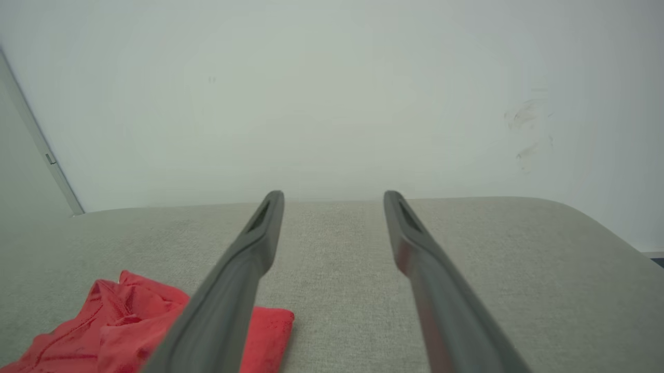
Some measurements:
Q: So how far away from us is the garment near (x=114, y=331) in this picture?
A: ~20.0 centimeters
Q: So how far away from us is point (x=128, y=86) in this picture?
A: ~68.3 centimeters
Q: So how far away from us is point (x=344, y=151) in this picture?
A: ~65.9 centimeters
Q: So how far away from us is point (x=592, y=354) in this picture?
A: ~19.4 centimeters
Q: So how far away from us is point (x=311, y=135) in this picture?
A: ~65.6 centimeters
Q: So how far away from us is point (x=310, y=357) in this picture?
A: ~21.7 centimeters
